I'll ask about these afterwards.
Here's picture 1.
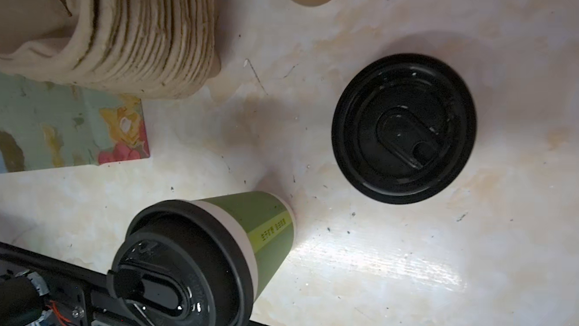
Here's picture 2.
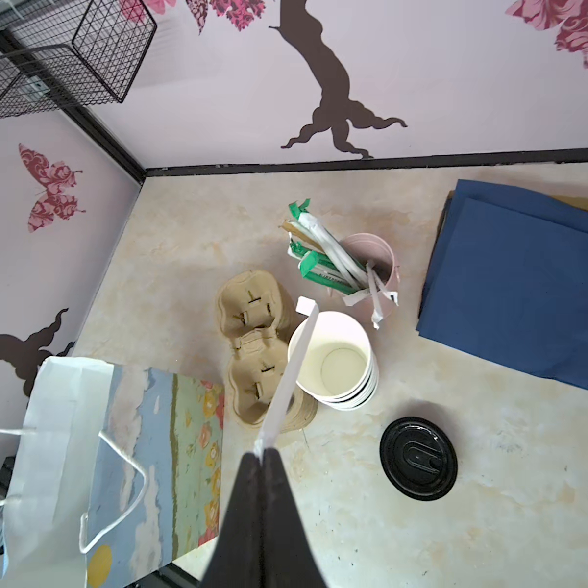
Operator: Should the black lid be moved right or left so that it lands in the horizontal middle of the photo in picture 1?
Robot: left
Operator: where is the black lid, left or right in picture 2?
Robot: right
